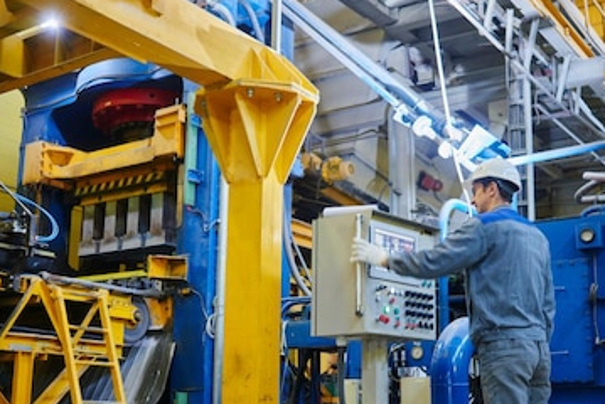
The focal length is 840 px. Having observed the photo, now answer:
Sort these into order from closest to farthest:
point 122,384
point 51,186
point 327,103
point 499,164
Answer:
point 499,164 → point 122,384 → point 51,186 → point 327,103

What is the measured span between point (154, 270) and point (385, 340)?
3.77 m

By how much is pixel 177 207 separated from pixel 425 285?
388 centimetres

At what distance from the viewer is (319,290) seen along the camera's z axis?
4273 millimetres

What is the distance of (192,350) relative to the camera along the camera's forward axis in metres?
7.42

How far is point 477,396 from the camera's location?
6.13 metres

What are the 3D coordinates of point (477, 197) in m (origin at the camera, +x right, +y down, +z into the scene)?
(0.87, -0.02, 4.14)

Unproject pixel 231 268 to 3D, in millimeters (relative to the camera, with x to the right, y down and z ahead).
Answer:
(-387, 366, 4610)

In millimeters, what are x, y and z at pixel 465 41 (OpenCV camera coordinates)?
(2033, -1996, 10443)

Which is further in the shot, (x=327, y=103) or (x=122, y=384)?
(x=327, y=103)

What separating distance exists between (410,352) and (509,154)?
2592 millimetres

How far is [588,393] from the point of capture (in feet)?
19.3

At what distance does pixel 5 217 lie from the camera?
7.07 meters

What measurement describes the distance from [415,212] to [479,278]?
6.83m

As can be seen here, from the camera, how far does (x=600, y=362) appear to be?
5.79m

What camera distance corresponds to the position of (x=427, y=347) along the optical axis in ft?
20.8

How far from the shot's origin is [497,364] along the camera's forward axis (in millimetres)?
3701

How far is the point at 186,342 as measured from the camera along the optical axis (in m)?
7.47

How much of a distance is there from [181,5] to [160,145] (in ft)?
11.8

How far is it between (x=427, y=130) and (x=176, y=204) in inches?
106

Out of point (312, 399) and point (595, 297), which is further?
point (312, 399)

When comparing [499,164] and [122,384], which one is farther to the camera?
[122,384]

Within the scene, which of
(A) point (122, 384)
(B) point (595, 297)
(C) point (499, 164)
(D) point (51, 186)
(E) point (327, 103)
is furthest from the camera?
(E) point (327, 103)
